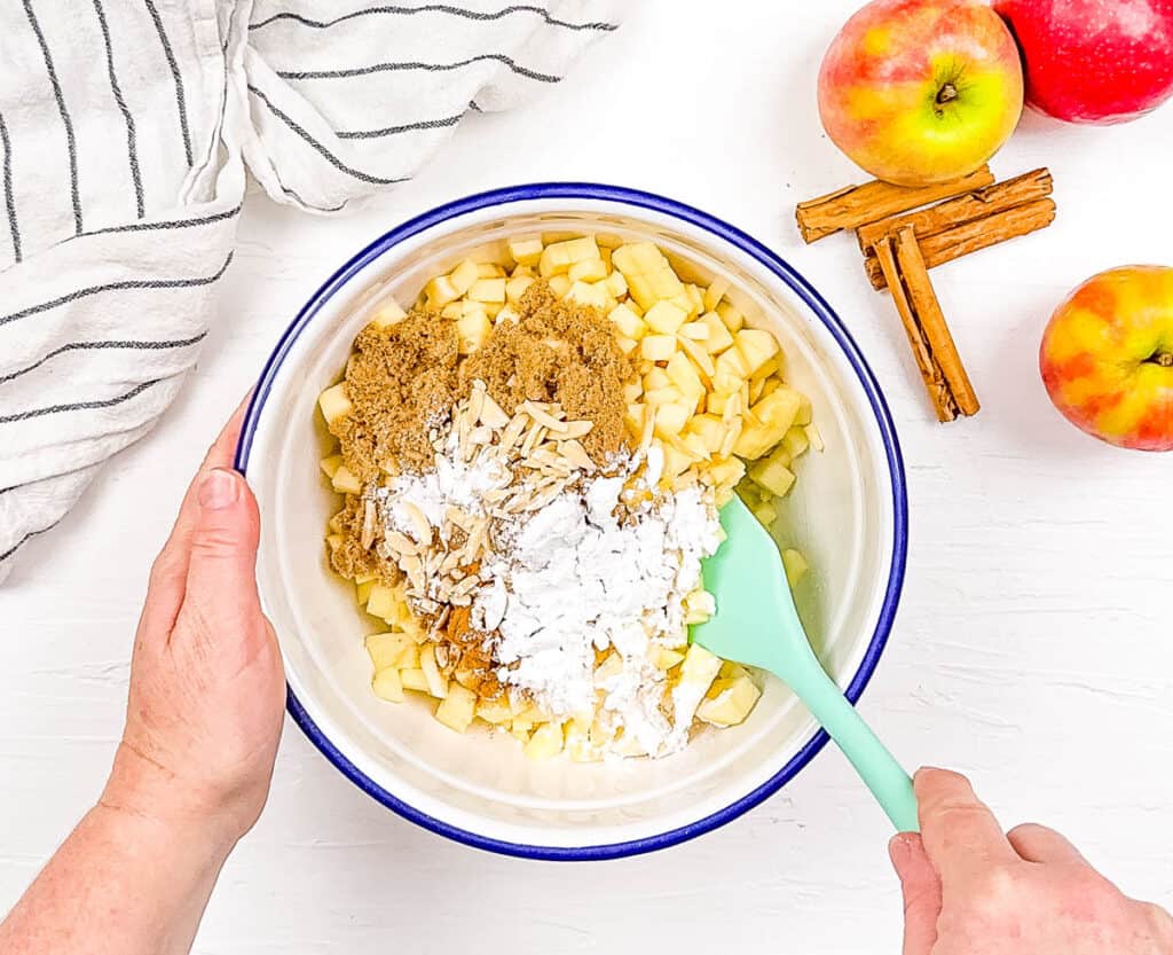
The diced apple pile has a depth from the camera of 65.9 cm.
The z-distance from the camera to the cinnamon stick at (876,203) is 70.1 cm.
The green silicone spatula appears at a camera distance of 63.9 cm.
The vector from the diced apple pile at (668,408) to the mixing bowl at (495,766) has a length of 14.8 cm.
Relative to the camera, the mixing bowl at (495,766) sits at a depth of 67.5 cm.
